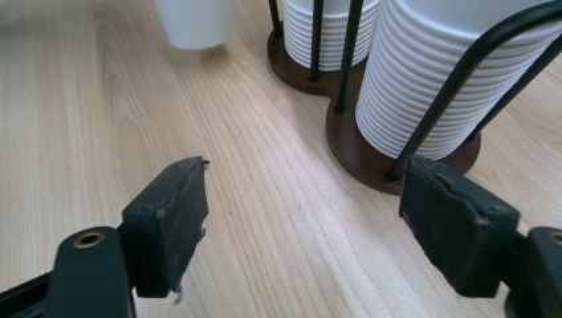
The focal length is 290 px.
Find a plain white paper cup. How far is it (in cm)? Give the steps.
Location: (195, 19)
Edges: (163, 24), (231, 24)
Span in the image = 231 - 163 = 68 px
True span ≈ 5.2 cm
Depth = focal length · true span / span in the image = 290 · 5.2 / 68 = 22.2 cm
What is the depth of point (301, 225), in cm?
18.7
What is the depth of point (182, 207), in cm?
7.8
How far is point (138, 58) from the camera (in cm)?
28.2
